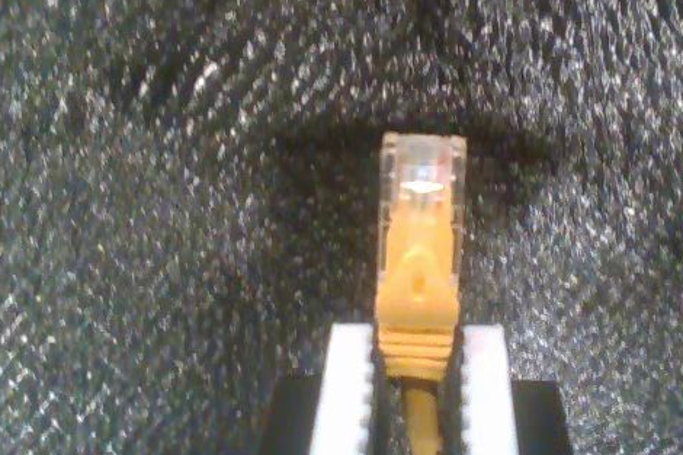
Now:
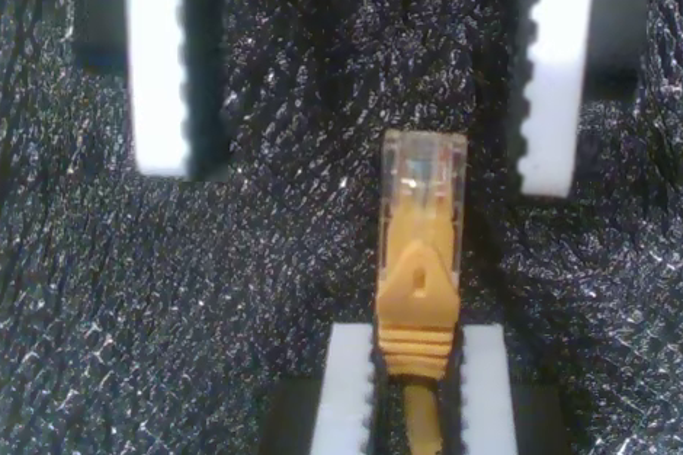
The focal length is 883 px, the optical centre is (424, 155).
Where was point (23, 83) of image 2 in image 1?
[8, 44]
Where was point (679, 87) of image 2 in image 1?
[618, 80]
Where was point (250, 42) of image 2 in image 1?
[230, 19]
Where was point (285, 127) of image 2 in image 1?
[261, 99]
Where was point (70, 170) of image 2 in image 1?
[52, 130]
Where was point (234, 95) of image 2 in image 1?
[214, 67]
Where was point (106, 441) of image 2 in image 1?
[81, 383]
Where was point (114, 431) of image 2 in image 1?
[88, 374]
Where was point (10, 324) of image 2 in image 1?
out of view
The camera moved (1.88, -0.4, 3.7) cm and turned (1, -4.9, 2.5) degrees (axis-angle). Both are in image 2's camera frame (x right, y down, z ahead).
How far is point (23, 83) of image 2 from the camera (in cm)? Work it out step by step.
Same point in image 1: (8, 44)
Lens distortion: small
Corrected for the turn = (8, 44) rotated by (-1, 4.9, -2.5) degrees = (94, 79)
Disparity in x = 94 − 23 = 71 px
Pixels from centre = 94 − 424 = -330 px
Depth = (focal length × move right − pixels from centre × move ahead) / disparity = (883 × 1.88 − (-330) × 3.7) / 71 = (1660.04 − (-1221)) / 71 = 2881.04 / 71 = 40.6 cm
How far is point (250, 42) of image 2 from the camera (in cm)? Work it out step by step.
Same point in image 1: (230, 19)
Lens distortion: small
Corrected for the turn = (230, 19) rotated by (-1, 4.9, -2.5) degrees = (303, 43)
Disparity in x = 303 − 250 = 53 px
Pixels from centre = 303 − 424 = -121 px
Depth = (focal length × move right − pixels from centre × move ahead) / disparity = (883 × 1.88 − (-121) × 3.7) / 53 = (1660.04 − (-447.7)) / 53 = 2107.74 / 53 = 39.8 cm
